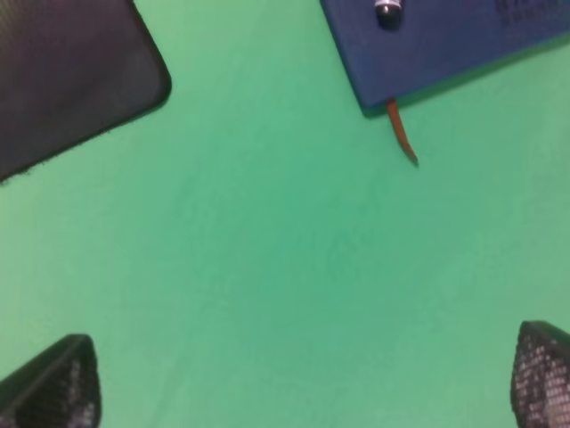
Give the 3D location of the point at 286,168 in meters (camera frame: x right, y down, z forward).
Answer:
(0.000, -0.032, 0.363)

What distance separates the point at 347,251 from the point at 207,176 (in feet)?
0.349

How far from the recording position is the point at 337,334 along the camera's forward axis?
369 mm

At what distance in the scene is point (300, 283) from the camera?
1.200 ft

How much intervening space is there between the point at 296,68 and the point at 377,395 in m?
0.227

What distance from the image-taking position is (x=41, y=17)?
0.341m

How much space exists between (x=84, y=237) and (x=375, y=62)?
22.1 centimetres

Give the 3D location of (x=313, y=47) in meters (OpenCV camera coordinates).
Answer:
(0.017, -0.112, 0.363)

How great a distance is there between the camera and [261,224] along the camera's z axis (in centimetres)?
36.2

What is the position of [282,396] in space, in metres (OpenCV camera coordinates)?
(-0.003, 0.121, 0.365)

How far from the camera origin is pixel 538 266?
1.255 ft

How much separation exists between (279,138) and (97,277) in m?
0.149

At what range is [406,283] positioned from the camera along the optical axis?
373 mm

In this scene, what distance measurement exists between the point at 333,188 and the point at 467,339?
0.140 metres

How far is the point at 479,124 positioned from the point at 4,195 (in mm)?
316

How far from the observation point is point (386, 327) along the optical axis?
0.372m

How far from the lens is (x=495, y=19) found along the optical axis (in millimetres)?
366

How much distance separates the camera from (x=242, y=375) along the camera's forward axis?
0.362 metres
